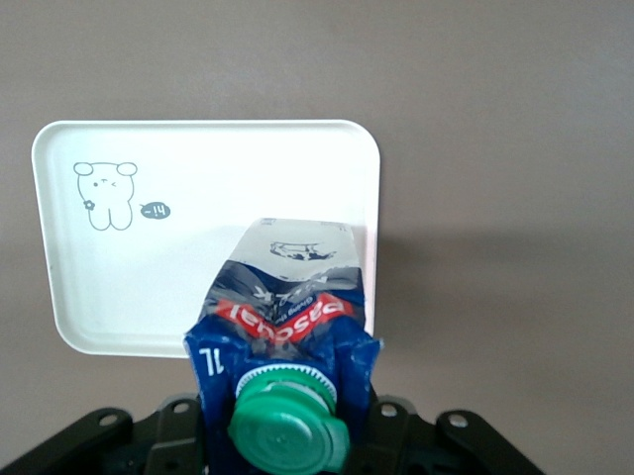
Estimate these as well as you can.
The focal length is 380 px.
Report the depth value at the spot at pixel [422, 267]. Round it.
approx. 35 centimetres
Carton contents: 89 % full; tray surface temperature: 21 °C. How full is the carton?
The carton is 89 % full.
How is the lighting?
Dim and slightly uneven
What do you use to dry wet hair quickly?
A hair dryer
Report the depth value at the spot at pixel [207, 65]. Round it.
approx. 33 centimetres
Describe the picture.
A black gripper holds a blue and white carton with a green cap above a white tray with a cartoon animal on it, on a plain greyish surface.
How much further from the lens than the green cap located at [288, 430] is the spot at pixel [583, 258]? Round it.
approx. 23 centimetres
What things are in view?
A white tray, a blue and white carton with a green cap, and black gripper fingers are in view.
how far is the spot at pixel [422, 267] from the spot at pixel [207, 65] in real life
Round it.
approx. 26 centimetres
